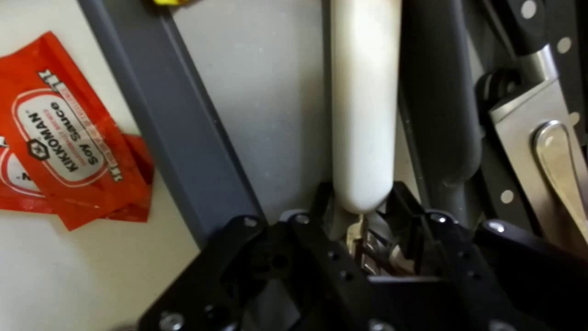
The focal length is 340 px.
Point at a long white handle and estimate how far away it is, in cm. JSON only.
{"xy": [364, 105], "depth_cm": 14.0}
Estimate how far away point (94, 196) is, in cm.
15.4
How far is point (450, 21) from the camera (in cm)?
12.5
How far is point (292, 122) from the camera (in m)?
0.160
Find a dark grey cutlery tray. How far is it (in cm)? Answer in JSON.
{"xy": [183, 114], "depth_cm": 12.9}
